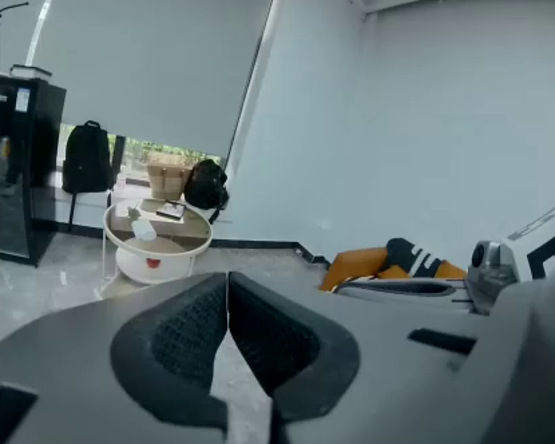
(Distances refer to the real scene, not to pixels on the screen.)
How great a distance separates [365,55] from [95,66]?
2.700 metres

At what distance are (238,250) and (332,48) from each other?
2.246 m

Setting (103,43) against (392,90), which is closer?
(103,43)

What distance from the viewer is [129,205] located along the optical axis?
1059mm

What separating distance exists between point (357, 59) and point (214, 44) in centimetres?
159.7

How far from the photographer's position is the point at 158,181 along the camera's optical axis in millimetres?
1359

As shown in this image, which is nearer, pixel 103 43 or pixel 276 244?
pixel 103 43

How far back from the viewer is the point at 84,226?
1.156m

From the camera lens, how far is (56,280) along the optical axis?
2.610ft

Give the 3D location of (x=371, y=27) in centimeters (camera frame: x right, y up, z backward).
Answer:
(123.8, 210.7, -164.9)

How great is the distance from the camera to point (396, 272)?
149.0 centimetres

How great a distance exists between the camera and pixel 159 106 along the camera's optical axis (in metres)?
1.232

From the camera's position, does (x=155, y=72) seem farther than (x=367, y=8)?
No

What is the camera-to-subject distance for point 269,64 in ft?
4.423

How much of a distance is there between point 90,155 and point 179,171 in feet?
2.294

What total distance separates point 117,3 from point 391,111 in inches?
101.95

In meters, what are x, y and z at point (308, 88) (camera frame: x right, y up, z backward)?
(0.335, 1.194, -1.632)

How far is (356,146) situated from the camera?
2027mm

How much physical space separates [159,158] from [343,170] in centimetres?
190.0

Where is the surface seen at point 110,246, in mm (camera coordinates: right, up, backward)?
(-1260, -260, -1263)

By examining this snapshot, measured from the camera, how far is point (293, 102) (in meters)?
1.613
